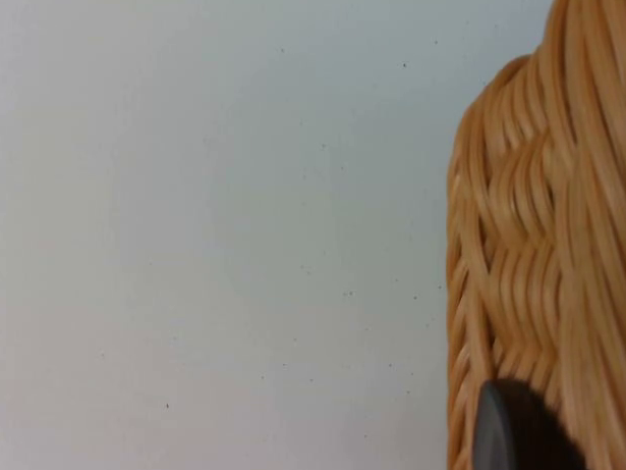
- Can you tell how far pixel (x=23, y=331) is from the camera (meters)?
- 0.214 m.
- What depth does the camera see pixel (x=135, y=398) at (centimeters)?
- 22.5 cm.
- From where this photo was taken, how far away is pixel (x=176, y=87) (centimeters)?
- 25.1 cm.
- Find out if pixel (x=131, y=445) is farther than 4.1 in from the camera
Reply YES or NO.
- YES.
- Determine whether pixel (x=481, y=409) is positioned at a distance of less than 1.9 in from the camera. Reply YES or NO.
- NO.
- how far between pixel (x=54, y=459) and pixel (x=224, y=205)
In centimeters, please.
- 10.8 cm.
